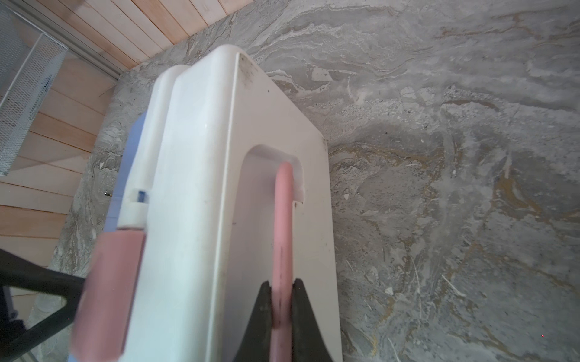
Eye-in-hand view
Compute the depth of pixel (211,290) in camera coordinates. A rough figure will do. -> The range from the camera to pixel (211,290) is 3 in.
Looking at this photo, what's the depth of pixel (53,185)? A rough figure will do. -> The depth of pixel (53,185) is 23 in.
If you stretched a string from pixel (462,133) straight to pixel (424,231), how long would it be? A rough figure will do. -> Pixel (424,231) lies at a distance from pixel (462,133) of about 4 in.
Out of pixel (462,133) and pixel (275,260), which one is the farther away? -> As for pixel (462,133) and pixel (275,260), the farther away is pixel (462,133).
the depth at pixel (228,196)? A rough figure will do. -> From where the picture was taken, pixel (228,196) is about 4 in away.
